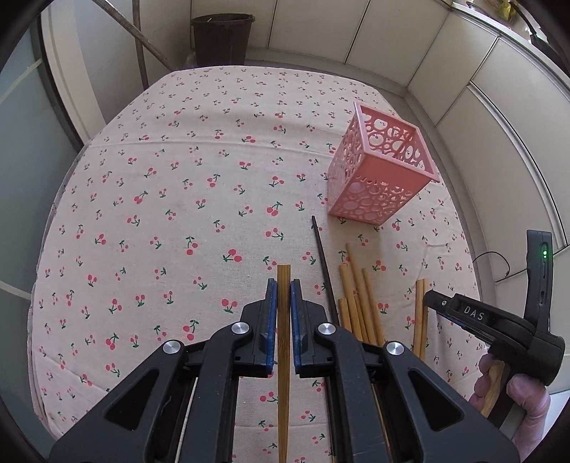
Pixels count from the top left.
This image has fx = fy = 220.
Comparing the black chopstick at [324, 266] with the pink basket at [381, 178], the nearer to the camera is the pink basket.
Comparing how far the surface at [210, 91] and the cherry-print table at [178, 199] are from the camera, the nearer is the cherry-print table at [178, 199].
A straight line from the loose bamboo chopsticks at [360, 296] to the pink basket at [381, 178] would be 11.3 centimeters long.
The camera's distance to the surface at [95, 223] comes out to 18.1 centimeters.
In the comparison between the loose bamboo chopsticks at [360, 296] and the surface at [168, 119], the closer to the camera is the loose bamboo chopsticks at [360, 296].
